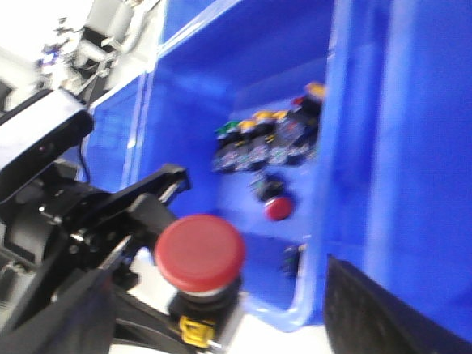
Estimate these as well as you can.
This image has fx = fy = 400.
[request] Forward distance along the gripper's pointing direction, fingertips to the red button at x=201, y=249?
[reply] 0.049 m.
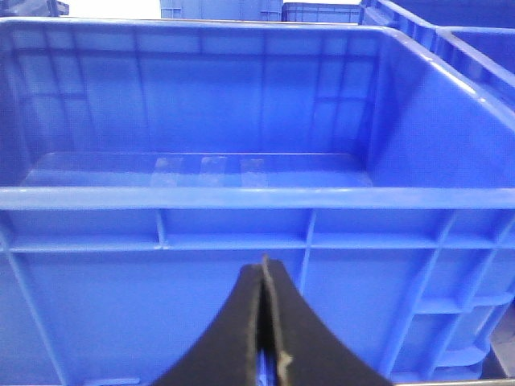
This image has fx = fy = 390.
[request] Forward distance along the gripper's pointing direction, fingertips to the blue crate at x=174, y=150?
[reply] 0.372 m.
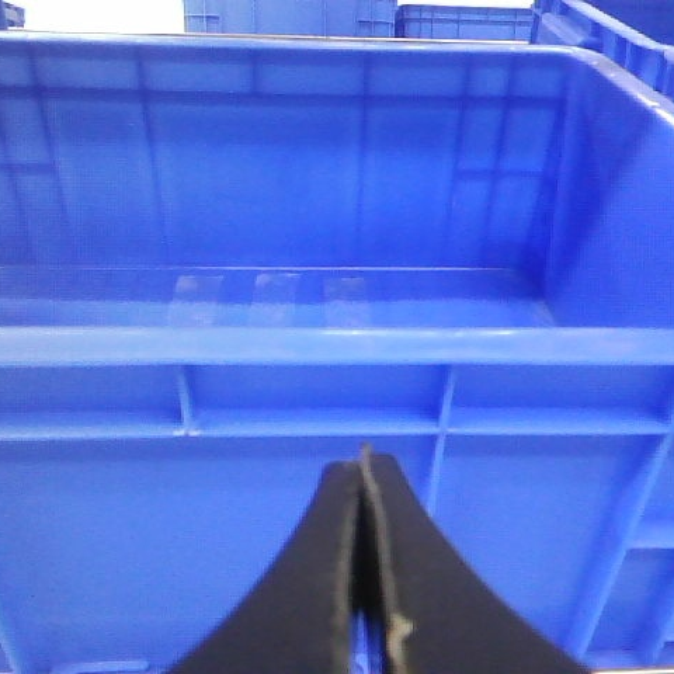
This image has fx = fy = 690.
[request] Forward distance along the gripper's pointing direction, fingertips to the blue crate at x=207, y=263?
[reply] 0.372 m.
